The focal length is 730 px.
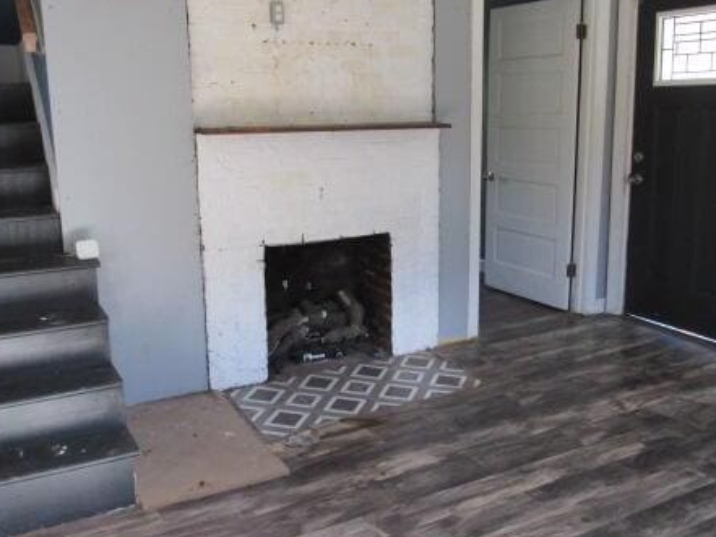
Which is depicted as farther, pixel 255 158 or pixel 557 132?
pixel 557 132

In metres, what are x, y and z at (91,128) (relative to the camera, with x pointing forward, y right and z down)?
(3.23, -1.18, -0.62)

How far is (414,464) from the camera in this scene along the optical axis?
290 cm

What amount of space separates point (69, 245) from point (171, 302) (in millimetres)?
539

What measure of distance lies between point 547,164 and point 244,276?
2.24 metres

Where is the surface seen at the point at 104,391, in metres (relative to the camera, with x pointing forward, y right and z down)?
(2.72, -0.93, 0.45)

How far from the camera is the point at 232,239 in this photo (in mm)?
3603

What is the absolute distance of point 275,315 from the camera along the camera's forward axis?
4.11 meters

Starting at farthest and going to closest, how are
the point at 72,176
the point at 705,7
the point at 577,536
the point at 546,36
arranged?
1. the point at 546,36
2. the point at 705,7
3. the point at 72,176
4. the point at 577,536

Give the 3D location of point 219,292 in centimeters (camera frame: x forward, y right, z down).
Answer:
(362, -68, 12)

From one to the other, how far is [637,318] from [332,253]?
201 cm

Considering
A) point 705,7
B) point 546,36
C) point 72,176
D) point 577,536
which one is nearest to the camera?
point 577,536

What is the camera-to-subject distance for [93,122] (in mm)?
3224

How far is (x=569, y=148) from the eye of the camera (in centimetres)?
458

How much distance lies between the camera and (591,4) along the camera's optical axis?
171 inches

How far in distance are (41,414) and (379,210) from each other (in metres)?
1.97

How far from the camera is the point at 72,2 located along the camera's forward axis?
3.10 m

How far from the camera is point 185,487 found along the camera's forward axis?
2.76m

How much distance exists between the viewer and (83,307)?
9.83ft

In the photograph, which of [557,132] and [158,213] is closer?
[158,213]

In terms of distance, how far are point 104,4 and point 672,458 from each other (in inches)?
120

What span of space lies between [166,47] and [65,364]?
147 cm

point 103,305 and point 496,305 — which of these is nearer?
point 103,305
